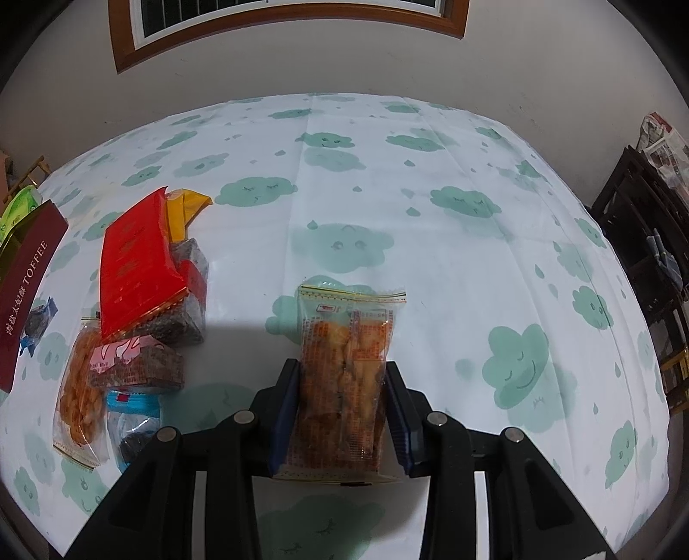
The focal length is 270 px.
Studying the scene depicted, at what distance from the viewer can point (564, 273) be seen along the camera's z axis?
17.3cm

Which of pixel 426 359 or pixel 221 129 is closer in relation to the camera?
pixel 426 359

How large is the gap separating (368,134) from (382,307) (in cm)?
25.3

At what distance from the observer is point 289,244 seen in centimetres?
17.3

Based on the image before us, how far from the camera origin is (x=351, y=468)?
0.302 feet

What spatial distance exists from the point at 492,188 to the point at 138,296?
315 mm

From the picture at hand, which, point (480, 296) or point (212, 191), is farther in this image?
point (212, 191)

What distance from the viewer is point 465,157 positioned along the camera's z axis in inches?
10.39

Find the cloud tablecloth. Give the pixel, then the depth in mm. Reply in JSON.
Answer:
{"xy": [452, 241], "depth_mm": 181}

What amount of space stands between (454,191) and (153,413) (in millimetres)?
279

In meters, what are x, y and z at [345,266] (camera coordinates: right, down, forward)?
(0.004, -0.019, 0.164)

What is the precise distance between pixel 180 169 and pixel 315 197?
0.179 meters

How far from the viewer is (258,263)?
0.163m

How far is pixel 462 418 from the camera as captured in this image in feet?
0.378

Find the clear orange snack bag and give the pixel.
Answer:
[344, 379]

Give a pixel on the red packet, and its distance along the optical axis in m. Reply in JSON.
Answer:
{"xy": [133, 275], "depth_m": 0.109}

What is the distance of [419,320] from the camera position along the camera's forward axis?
145 mm

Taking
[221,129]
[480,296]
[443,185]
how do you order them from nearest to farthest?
[480,296] < [443,185] < [221,129]

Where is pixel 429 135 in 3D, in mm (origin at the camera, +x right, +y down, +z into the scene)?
(121, -216, 291)

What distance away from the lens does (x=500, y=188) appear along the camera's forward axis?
0.232m
